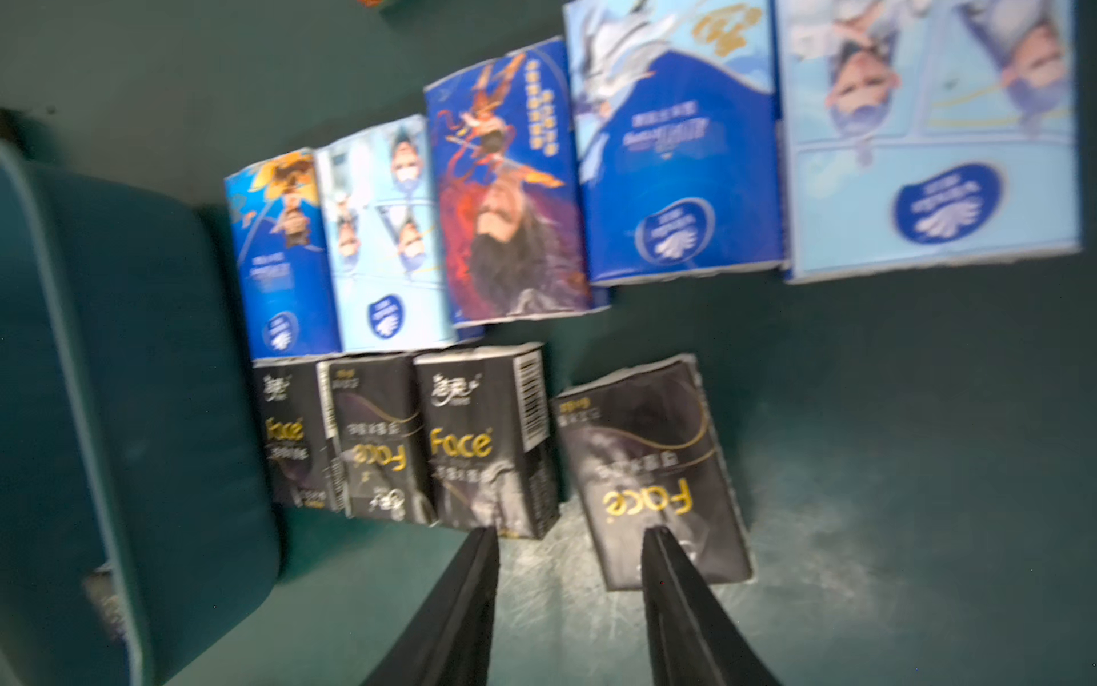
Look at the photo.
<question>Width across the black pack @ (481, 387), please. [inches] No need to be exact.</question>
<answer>about 2 in</answer>
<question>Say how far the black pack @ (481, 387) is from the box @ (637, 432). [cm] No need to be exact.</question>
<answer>about 6 cm</answer>
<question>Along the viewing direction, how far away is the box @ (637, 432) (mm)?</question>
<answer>about 116 mm</answer>
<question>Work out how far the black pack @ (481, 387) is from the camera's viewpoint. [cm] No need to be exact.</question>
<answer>about 14 cm</answer>
